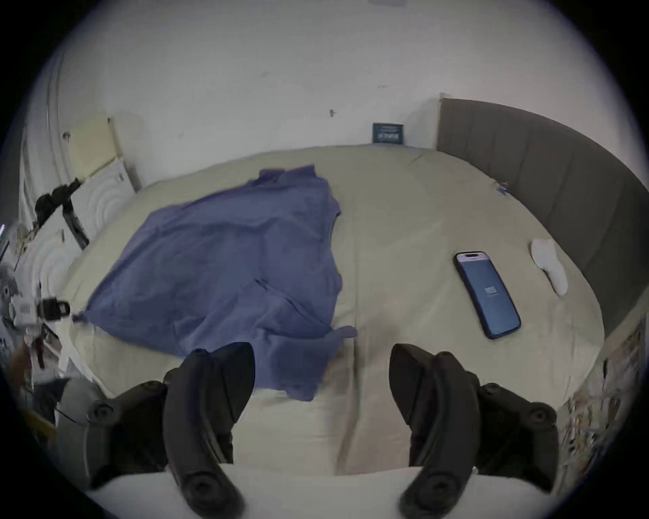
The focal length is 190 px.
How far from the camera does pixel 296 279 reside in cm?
25.8

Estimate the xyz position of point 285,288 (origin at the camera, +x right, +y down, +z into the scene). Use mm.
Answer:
(-52, 37, 249)

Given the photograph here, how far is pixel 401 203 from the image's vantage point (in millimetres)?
384

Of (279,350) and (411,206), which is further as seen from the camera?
(411,206)

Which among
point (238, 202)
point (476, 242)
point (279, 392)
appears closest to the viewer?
point (279, 392)

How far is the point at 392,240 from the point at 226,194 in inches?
17.18

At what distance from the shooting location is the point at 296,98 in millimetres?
777

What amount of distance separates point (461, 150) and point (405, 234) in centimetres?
65.9

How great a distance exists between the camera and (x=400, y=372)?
0.291ft

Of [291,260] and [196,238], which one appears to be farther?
[196,238]

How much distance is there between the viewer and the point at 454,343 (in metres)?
0.182

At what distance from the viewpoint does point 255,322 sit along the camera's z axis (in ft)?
0.703

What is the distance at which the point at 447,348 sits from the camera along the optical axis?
0.180 m

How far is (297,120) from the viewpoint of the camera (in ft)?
2.836

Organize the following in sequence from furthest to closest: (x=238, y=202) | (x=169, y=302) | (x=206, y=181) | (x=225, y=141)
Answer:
(x=225, y=141)
(x=206, y=181)
(x=238, y=202)
(x=169, y=302)

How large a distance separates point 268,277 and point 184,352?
0.528 ft

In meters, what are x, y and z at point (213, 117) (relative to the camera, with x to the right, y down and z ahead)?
(-0.656, -0.843, 0.803)

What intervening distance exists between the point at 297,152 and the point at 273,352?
2.863ft

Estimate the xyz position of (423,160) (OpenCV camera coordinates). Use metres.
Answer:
(0.369, -0.373, 0.599)

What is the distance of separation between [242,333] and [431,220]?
37.6cm

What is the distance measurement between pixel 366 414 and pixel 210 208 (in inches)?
20.47

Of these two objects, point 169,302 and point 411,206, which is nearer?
point 169,302

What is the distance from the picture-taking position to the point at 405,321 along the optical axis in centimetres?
21.1
